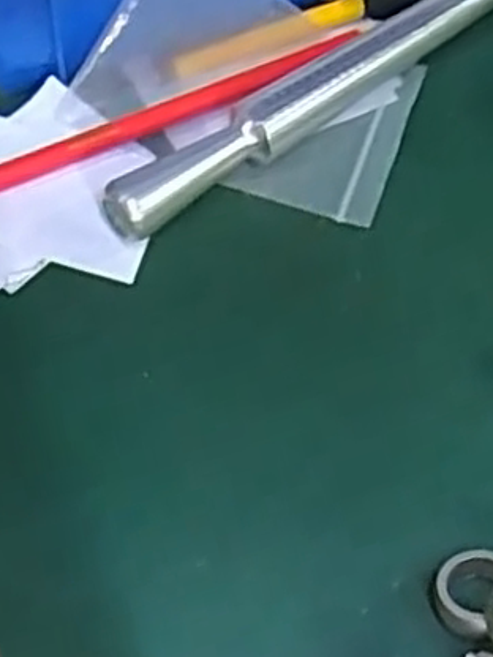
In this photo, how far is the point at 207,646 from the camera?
290 mm

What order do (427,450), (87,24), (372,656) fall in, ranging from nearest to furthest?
(372,656), (427,450), (87,24)

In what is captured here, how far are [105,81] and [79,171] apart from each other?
37 millimetres

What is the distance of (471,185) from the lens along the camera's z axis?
0.376 m

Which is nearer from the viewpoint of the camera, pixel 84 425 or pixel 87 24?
pixel 84 425

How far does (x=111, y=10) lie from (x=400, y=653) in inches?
9.49

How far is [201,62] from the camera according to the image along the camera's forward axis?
39.2 centimetres

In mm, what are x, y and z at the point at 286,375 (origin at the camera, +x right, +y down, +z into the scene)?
(14, 16, 340)

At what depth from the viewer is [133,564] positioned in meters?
0.305

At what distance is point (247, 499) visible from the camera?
1.039 ft

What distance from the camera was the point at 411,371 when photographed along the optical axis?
34.0 cm

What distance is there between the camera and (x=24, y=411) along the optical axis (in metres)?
0.332

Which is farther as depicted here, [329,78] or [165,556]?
[329,78]

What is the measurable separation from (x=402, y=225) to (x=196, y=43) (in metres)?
0.106

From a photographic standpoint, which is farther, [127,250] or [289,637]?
[127,250]

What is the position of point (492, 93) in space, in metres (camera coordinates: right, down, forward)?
(0.093, -0.088, 0.398)

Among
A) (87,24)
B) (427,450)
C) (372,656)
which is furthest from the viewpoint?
(87,24)

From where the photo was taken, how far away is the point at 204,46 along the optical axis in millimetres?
393

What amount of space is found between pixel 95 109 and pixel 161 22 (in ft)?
0.128

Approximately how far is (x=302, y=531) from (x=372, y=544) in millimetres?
22

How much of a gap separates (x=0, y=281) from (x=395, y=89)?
0.170 meters

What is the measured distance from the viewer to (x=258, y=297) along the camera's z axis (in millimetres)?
352

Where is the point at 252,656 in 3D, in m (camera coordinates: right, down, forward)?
(0.002, 0.099, 0.289)
